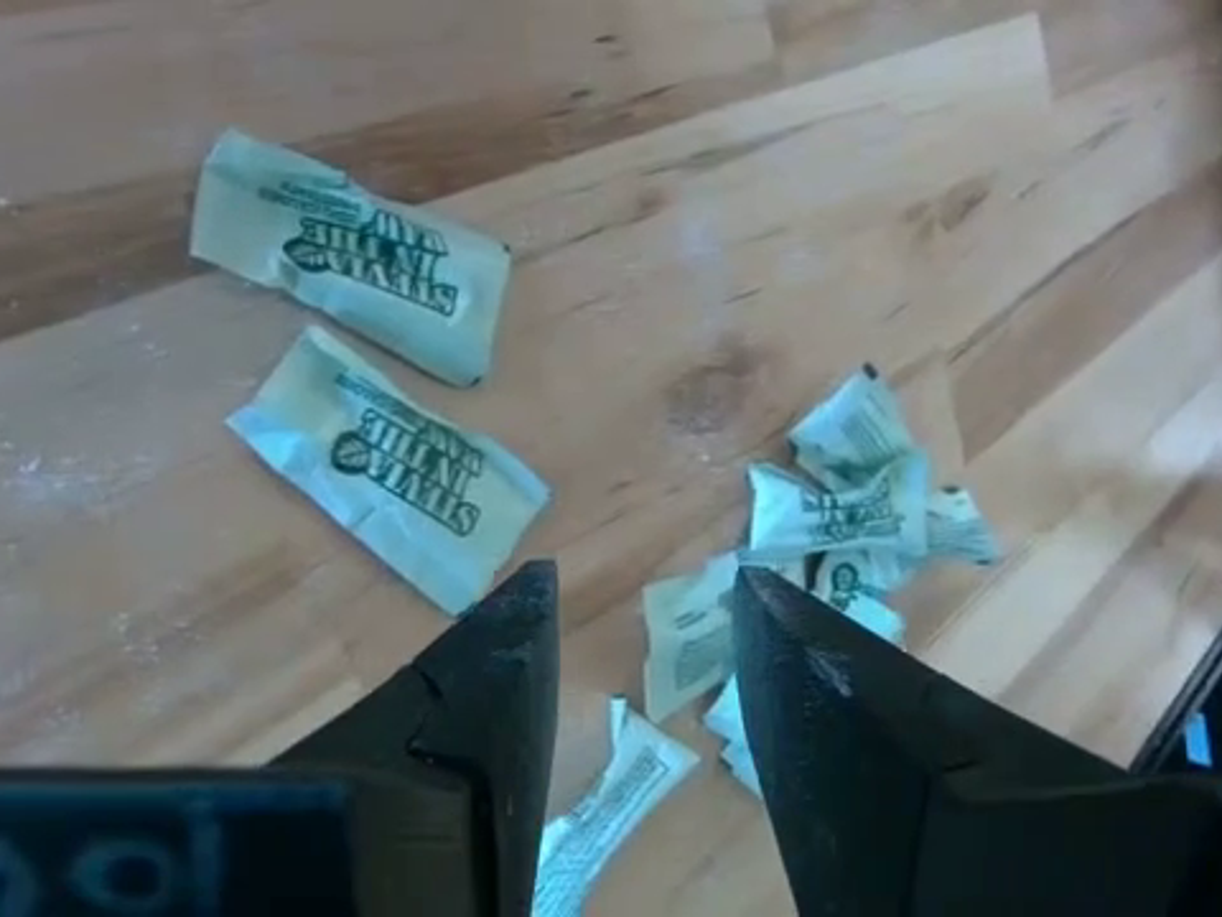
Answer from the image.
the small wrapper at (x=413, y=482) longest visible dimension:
6 centimeters
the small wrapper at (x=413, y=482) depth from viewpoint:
16 centimeters
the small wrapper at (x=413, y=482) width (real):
3 centimeters
